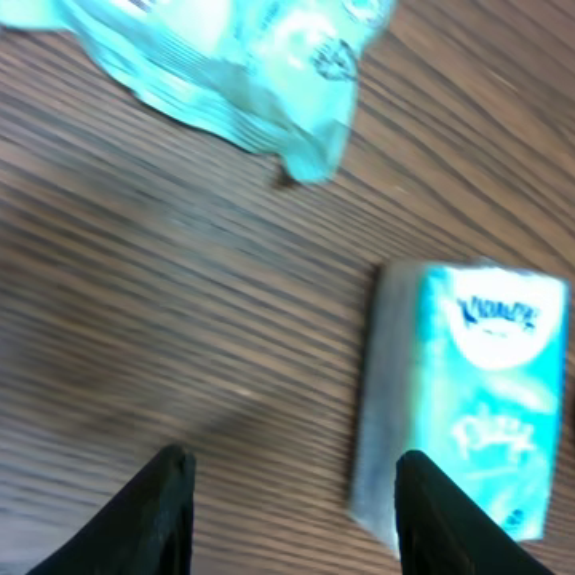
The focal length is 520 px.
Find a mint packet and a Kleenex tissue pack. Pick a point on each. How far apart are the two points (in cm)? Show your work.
Mint packet: at (240, 66), depth ≈ 11.2 cm
Kleenex tissue pack: at (463, 369), depth ≈ 12.8 cm
Difference in the image plane ≈ 8.7 cm
Depth difference = 12.8 − 11.2 = 1.6 cm
Straight-line distance = √(difference in the image plane² + depth difference²) = √(8.7² + 1.6²) = 8.8 cm
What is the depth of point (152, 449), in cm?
12.8
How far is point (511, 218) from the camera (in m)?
0.167
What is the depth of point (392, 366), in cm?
13.6
